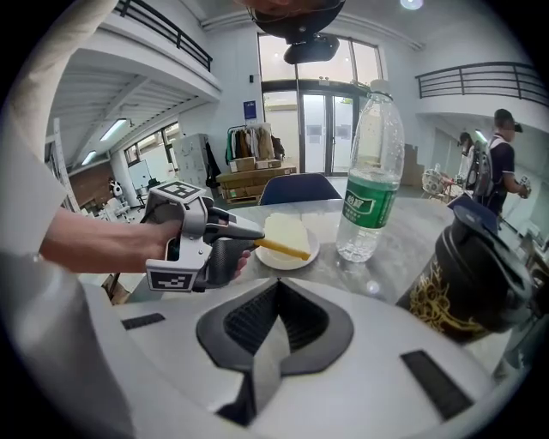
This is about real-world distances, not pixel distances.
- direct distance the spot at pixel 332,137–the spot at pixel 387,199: 349 cm.
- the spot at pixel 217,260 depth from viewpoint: 13 cm.
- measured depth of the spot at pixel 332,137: 283 cm.
